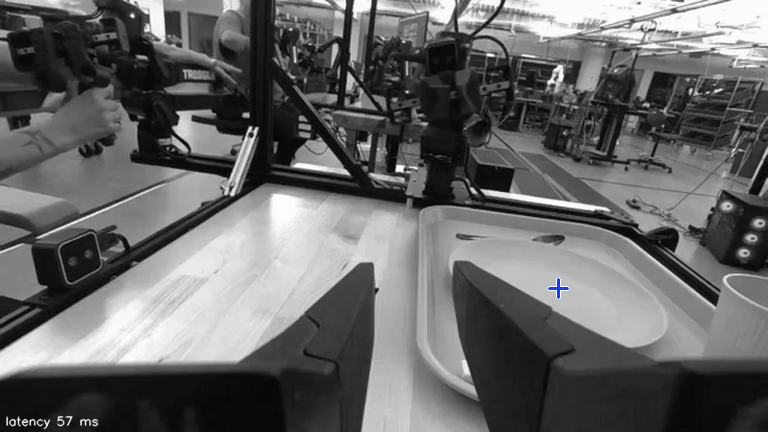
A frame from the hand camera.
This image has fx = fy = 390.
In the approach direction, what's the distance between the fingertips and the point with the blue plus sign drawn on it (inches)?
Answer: 13.2 inches
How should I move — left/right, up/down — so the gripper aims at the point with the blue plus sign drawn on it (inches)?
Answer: right 8.3 inches / down 7.9 inches
